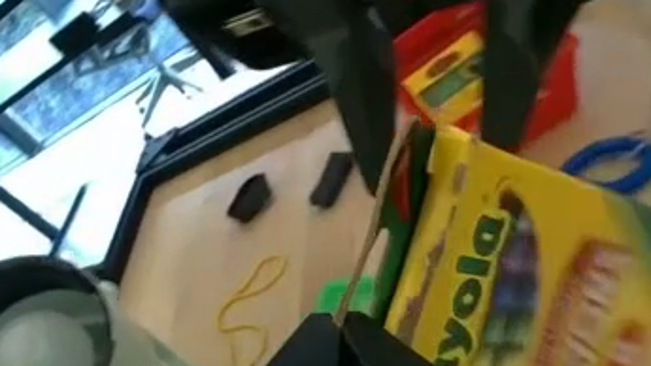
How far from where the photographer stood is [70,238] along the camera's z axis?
2826 mm

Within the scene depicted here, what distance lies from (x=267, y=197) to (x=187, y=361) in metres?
0.175

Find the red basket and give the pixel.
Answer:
[550, 100]

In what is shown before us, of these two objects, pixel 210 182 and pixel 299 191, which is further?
pixel 210 182

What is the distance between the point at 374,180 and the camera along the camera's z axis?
0.644 feet

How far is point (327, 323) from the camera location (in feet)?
0.324

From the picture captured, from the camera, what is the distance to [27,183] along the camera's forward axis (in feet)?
11.909

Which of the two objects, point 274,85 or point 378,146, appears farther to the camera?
point 274,85

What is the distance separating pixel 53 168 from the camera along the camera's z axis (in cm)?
362.8

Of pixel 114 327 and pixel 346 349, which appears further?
pixel 114 327

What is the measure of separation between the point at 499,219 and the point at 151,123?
3.279 meters

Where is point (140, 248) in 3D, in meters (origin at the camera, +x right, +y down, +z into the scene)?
(-0.207, 0.073, 0.664)

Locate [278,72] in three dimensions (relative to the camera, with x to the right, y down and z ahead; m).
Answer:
(-0.057, -0.127, 0.720)

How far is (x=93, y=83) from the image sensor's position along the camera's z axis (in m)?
3.498

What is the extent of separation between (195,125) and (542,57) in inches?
24.24

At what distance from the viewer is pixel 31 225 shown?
2.947 meters

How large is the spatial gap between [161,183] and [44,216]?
2.792 meters

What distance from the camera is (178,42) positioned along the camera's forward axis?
3293 millimetres
